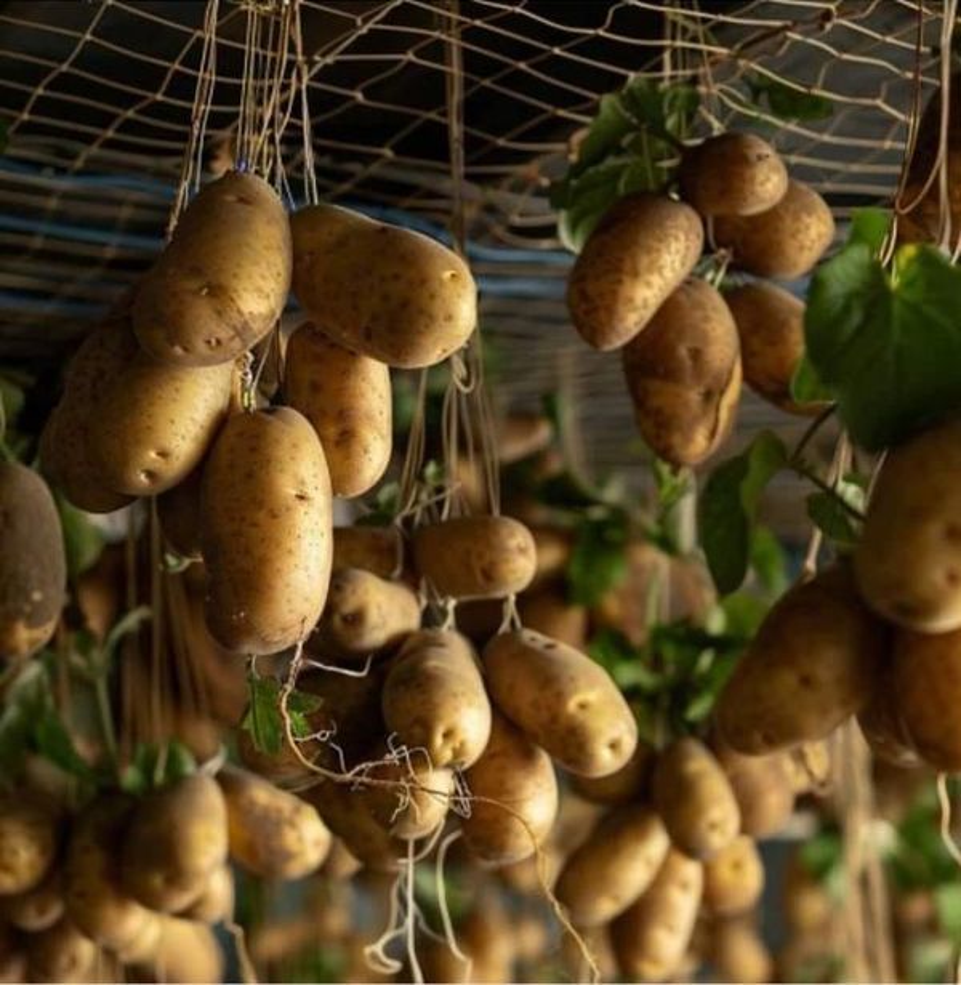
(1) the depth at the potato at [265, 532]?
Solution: 115 cm.
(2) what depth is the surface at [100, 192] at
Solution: 159 cm.
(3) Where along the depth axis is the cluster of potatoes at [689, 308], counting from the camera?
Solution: 141 cm.
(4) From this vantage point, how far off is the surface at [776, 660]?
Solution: 118 cm.
